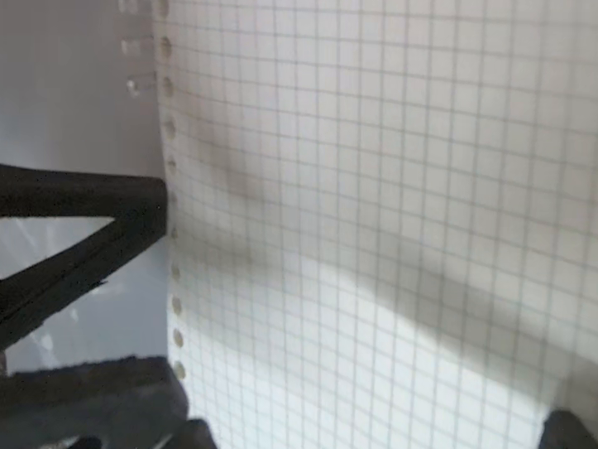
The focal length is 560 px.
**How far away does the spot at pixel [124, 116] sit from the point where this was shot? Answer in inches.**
Depth: 7.1 in.

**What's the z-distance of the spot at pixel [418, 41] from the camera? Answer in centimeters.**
It's about 9.8 cm away.

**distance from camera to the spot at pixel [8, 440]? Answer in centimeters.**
That's 10.7 cm.

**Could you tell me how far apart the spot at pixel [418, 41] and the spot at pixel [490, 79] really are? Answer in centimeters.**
The distance is about 1.6 cm.

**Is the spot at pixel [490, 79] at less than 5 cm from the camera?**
No.

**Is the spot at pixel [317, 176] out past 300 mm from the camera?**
No.

